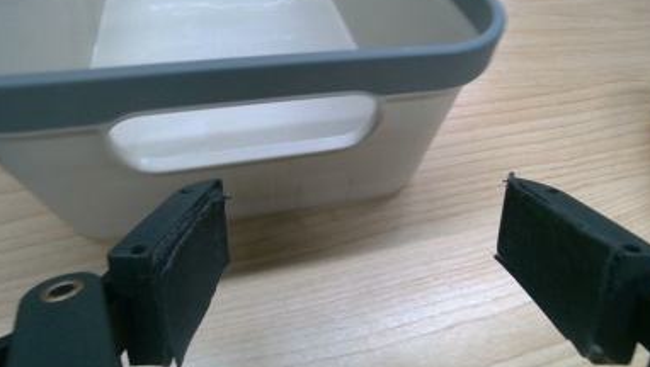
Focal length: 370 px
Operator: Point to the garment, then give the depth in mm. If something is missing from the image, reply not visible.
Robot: not visible
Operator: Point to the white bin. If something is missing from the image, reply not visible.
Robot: 222,136
